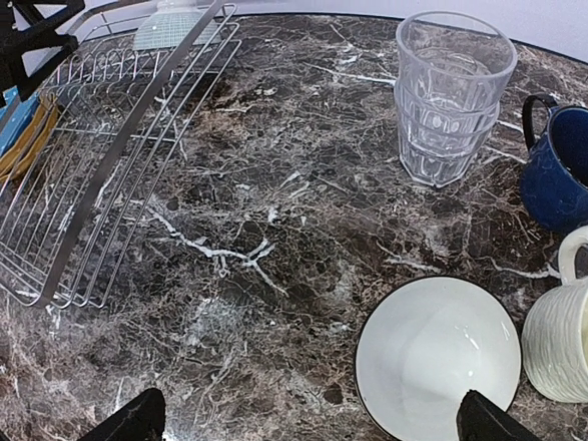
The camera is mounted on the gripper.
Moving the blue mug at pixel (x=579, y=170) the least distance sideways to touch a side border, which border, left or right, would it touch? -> Right.
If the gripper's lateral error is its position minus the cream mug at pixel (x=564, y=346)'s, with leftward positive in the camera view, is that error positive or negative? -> Positive.
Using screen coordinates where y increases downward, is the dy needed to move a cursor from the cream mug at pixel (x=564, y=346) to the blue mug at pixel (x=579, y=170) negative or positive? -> Negative.
